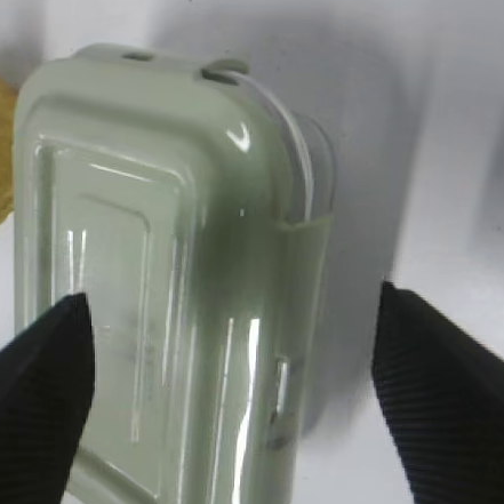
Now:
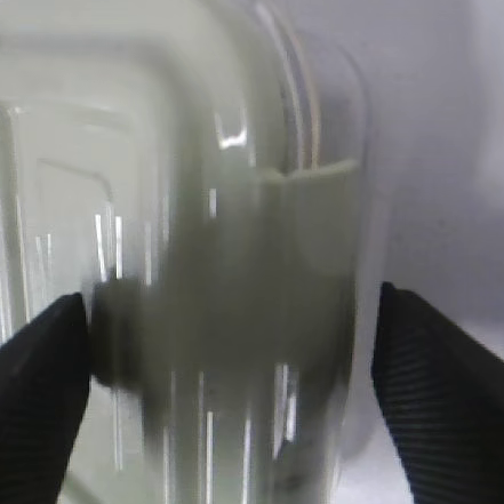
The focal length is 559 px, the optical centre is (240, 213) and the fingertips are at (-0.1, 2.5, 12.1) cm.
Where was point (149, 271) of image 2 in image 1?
[181, 288]
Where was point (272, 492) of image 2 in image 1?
[266, 445]
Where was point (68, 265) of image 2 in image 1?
[101, 279]
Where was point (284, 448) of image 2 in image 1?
[274, 418]
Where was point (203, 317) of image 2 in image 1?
[225, 321]
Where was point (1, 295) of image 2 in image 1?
[28, 299]
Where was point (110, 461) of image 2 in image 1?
[129, 434]
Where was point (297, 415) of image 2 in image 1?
[285, 394]
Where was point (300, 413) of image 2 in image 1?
[287, 392]
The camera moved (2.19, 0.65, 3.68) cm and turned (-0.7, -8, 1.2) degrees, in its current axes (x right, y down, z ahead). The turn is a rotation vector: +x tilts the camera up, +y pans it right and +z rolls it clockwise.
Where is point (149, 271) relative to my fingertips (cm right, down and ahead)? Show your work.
Same point in image 1: (181, 288)
Lens distortion: small
Without the rotation = (181, 288) rotated by (0.7, 8, -1.2) degrees = (261, 281)
Shift in x = 261 - 149 = 112 px
Pixels from centre = 261 - 240 = 21 px
Depth = (focal length · move right - pixels from centre · move ahead) / shift = (559 · 2.19 - 21 · 3.68) / 112 = (1224.21 - 77.28) / 112 = 1146.93 / 112 = 10.2 cm
Right of the camera = (x - centre x) · depth / focal length = (149 - 240) · 10.2 / 559 = -1.7 cm
Down from the camera = (y - centre y) · depth / focal length = (271 - 213) · 10.2 / 559 = 1.1 cm
From the fingertips = (right, down, depth) - fingertips = (-1.7, 1.1, 10.2) - (-0.1, 2.5, 12.1) = (-1.6, -1.4, -1.9) cm
Between the fingers? no
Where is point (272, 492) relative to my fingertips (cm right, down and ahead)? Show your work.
Same point in image 1: (266, 445)
Lens distortion: small
Without the rotation = (266, 445) rotated by (0.7, 8, -1.2) degrees = (350, 439)
Shift in x = 350 - 272 = 78 px
Pixels from centre = 350 - 240 = 110 px
Depth = (focal length · move right - pixels from centre · move ahead) / shift = (559 · 2.19 - 110 · 3.68) / 78 = (1224.21 - 404.8) / 78 = 819.41 / 78 = 10.5 cm
Right of the camera = (x - centre x) · depth / focal length = (272 - 240) · 10.5 / 559 = 0.6 cm
Down from the camera = (y - centre y) · depth / focal length = (492 - 213) · 10.5 / 559 = 5.2 cm
From the fingertips = (right, down, depth) - fingertips = (0.6, 5.2, 10.5) - (-0.1, 2.5, 12.1) = (0.7, 2.7, -1.6) cm
Between the fingers? maybe
